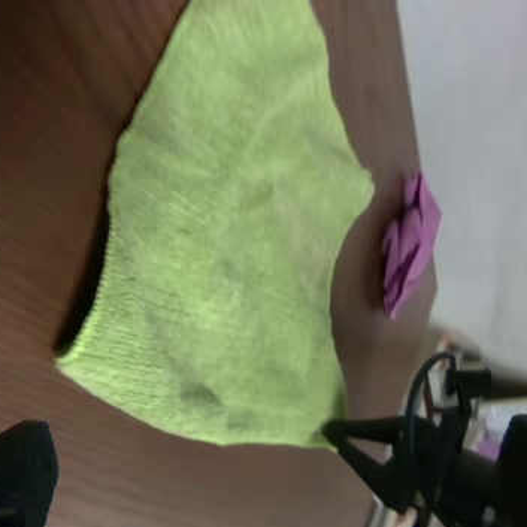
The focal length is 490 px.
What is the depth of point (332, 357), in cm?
44.7
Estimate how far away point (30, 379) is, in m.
0.214
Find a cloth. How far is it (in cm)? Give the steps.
Pixel: (411, 230)
Endpoints: (390, 316), (425, 177)
Size in pixels = sqrt((425 - 390)**2 + (316 - 177)**2) = 143 px
Real size ~ 19.8 cm
Depth = focal length * real size / size in pixels = 490 * 19.8 / 143 = 67.8 cm
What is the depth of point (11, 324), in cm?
19.9
